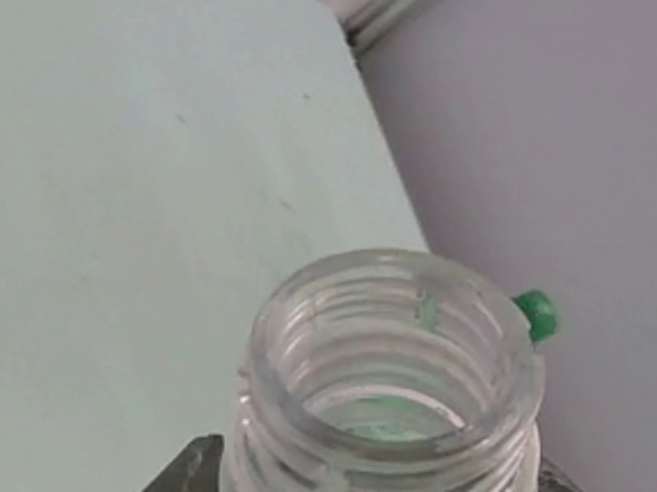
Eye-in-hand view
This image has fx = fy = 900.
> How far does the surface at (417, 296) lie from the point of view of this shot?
121 mm
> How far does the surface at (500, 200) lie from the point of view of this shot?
841 mm
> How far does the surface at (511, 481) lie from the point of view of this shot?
110 mm
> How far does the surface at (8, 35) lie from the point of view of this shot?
557 mm
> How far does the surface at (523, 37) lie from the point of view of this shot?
840 mm
